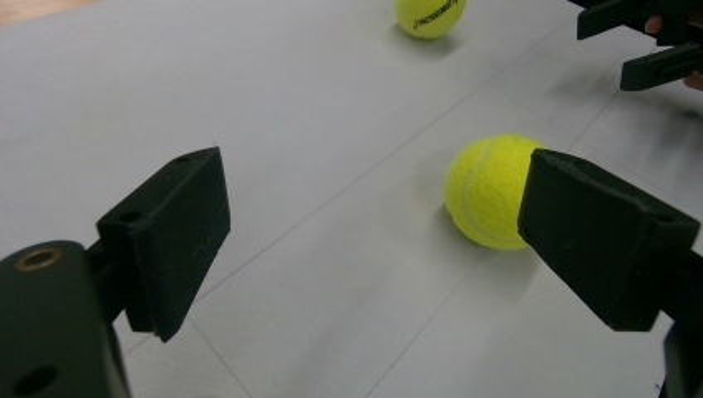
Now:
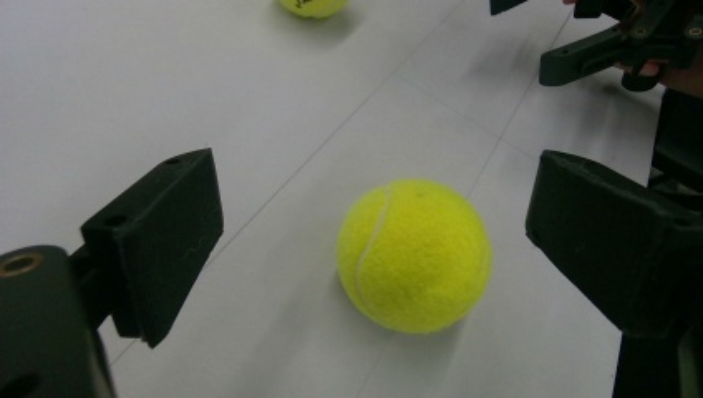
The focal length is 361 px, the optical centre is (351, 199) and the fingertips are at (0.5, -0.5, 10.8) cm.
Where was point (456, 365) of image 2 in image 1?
[533, 291]
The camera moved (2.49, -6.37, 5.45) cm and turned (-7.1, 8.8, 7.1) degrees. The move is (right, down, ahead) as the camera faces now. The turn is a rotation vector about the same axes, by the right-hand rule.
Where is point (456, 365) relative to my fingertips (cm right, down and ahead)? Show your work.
Match in image 1: (533, 291)
Lens distortion: small
With the camera's turn undone = (533, 291) rotated by (7.1, -8.8, -7.1) degrees = (472, 223)
Parallax in y = 223 - 365 = -142 px
Pixels from centre = 223 - 199 = 24 px
Depth = (focal length * move down - pixels from centre * move ahead) / parallax = (361 * (-6.37) - 24 * 5.45) / (-142) = (-2299.57 - 130.8) / (-142) = -2430.37 / (-142) = 17.1 cm
Right of the camera = (x - centre x) * depth / focal length = (456 - 351) * 17.1 / 361 = 5.0 cm
Down from the camera = (y - centre y) * depth / focal length = (365 - 199) * 17.1 / 361 = 7.9 cm
From the fingertips = (right, down, depth) - fingertips = (5.0, 7.9, 17.1) - (0.5, -0.5, 10.8) = (4.5, 8.4, 6.3) cm
Would closing now pinch that exact spot? no
